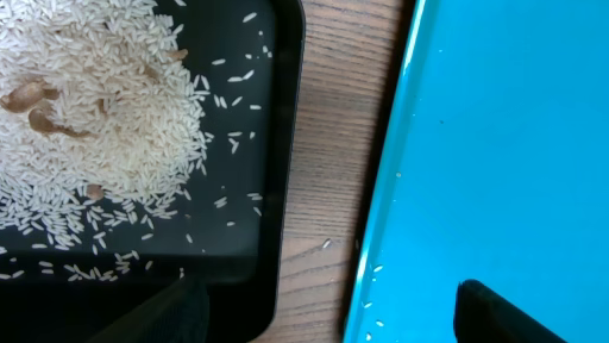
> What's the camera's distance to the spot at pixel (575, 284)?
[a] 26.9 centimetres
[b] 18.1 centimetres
a
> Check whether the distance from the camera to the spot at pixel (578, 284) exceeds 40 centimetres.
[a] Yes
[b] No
b
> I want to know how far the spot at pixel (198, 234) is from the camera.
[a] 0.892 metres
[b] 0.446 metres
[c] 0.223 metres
c
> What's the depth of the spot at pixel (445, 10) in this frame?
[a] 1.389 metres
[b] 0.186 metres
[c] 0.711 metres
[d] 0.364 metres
b
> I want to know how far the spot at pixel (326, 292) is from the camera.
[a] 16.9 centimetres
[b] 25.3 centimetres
b
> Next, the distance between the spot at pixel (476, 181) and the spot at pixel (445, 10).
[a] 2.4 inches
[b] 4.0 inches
b
